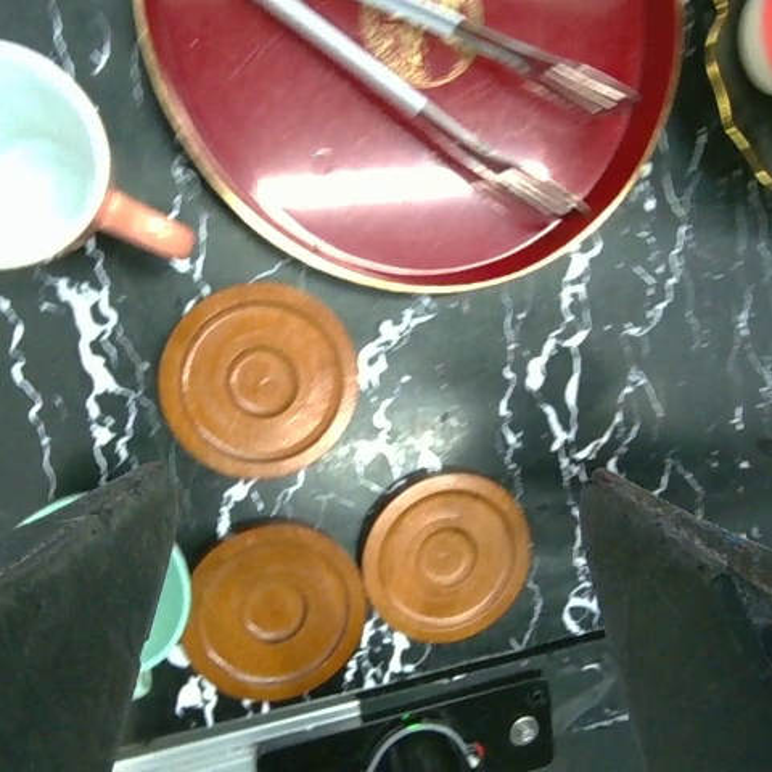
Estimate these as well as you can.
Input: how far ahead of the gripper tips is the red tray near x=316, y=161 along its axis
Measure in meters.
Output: 0.261 meters ahead.
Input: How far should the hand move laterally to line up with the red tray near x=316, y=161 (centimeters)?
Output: Approximately 3.6 centimeters to the left.
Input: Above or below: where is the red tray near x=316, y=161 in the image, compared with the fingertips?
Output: In the image, the red tray near x=316, y=161 is above the fingertips.
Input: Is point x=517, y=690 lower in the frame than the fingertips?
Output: Yes.
